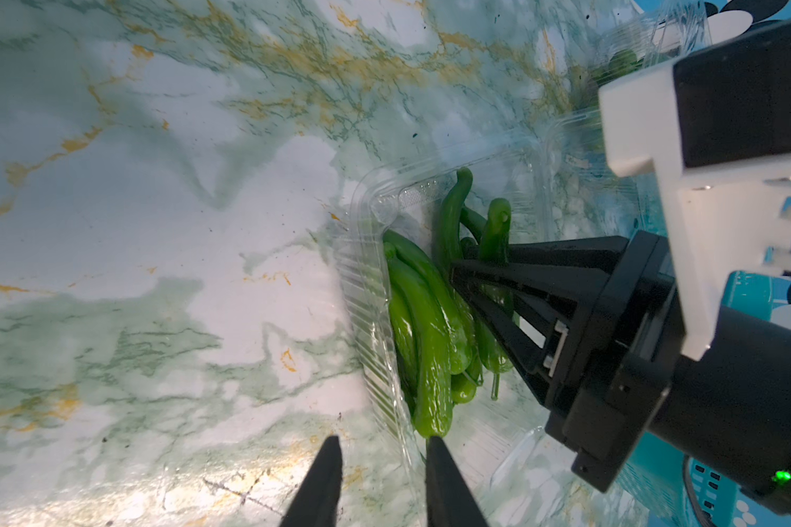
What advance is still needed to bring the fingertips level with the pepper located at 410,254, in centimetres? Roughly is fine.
11 centimetres
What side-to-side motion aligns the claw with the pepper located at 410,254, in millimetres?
right by 19 millimetres
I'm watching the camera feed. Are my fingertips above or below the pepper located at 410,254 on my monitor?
below
